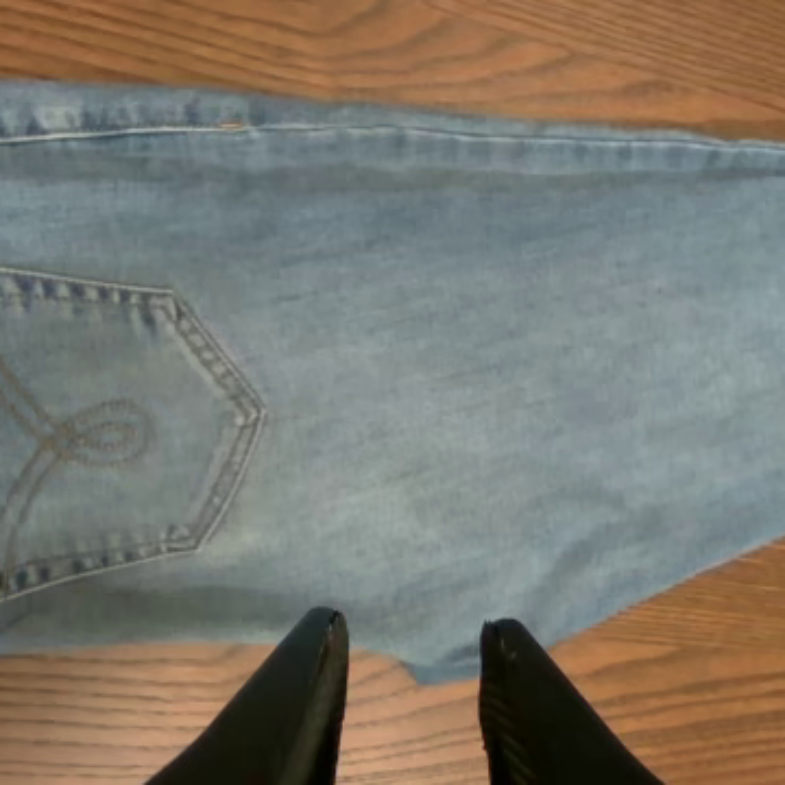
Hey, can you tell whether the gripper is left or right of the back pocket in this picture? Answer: right
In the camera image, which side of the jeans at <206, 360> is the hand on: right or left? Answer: right
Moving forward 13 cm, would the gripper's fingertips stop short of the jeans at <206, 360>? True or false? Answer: true
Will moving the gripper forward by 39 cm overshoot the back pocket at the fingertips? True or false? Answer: true
